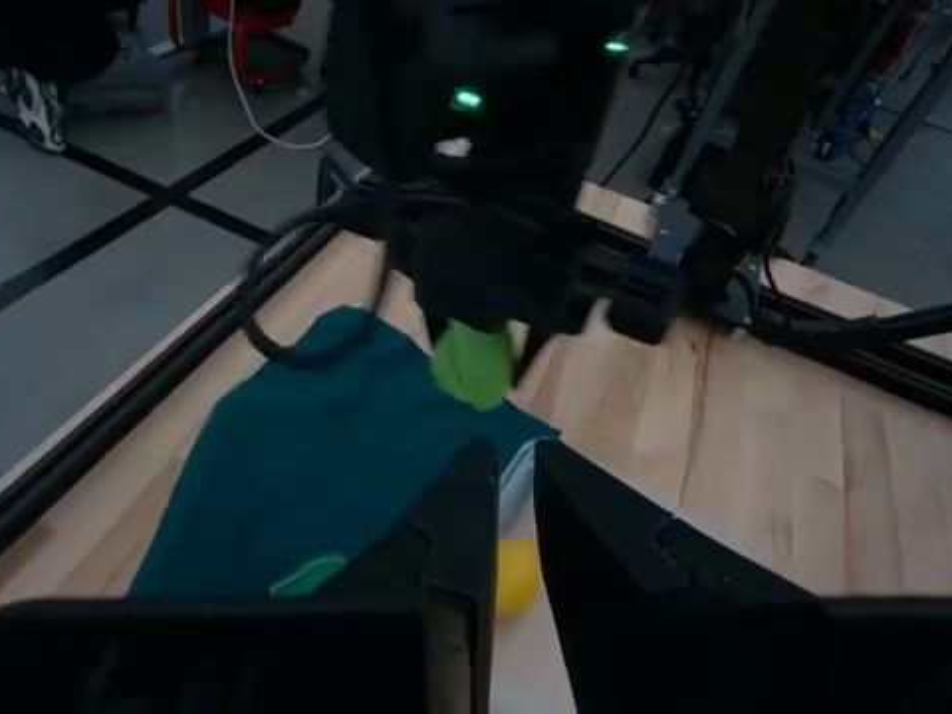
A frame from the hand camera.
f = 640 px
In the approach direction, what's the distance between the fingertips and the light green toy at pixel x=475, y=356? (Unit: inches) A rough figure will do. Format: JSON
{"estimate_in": 10}
